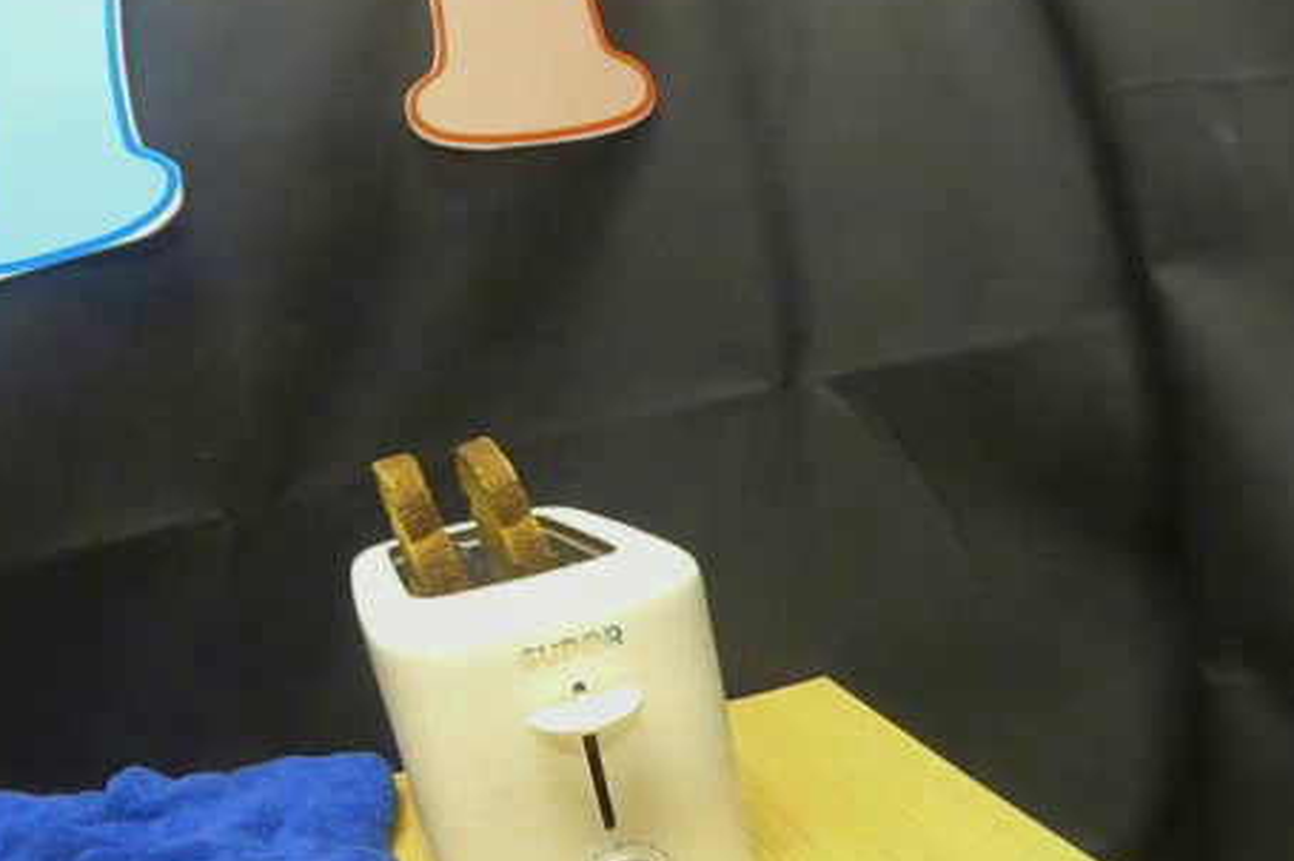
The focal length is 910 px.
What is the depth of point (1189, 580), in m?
0.427
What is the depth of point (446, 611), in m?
0.310
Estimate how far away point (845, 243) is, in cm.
53.0
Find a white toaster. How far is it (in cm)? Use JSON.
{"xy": [551, 674], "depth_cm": 29.0}
